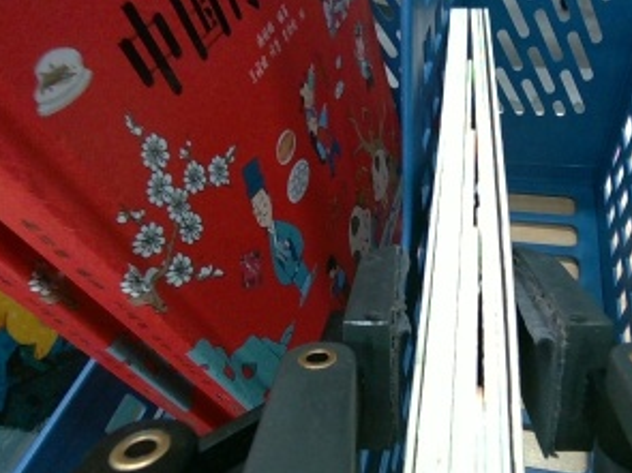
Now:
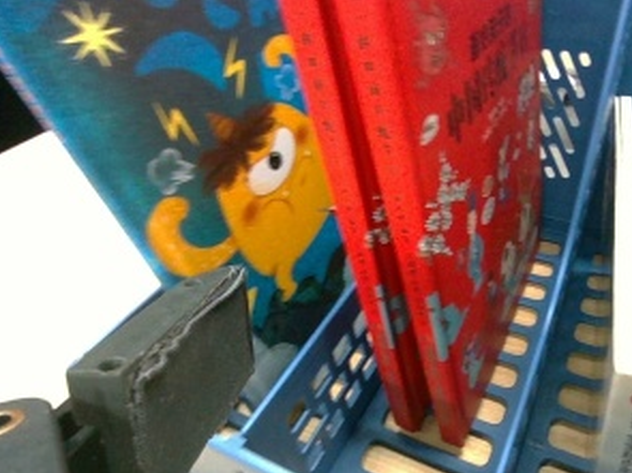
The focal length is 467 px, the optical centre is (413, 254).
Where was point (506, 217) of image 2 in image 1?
[340, 178]
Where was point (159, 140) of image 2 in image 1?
out of view
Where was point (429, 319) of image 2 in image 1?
[210, 377]
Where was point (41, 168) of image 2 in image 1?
out of view
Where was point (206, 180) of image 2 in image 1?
out of view
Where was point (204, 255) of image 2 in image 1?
out of view
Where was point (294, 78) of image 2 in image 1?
out of view
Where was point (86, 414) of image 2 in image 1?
on the gripper
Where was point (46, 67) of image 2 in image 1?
out of view
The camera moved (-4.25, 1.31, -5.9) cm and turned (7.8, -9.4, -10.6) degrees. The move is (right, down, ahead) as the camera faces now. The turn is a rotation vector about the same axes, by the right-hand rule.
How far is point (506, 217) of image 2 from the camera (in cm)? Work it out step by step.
In image 1: (340, 178)
Lens distortion: small
Without the rotation = (340, 178) rotated by (-7.8, 9.4, 10.6) degrees = (426, 238)
Shift in x = 426 - 506 = -80 px
Pixels from centre = 426 - 413 = 13 px
Depth = (focal length * move right - pixels from centre * move ahead) / shift = (467 * (-4.25) - 13 * (-5.9)) / (-80) = (-1984.75 - (-76.7)) / (-80) = -1908.05 / (-80) = 23.9 cm
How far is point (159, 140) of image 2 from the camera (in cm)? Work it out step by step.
In image 1: out of view, so can't triangulate
Depth by eye: about 16.5 cm
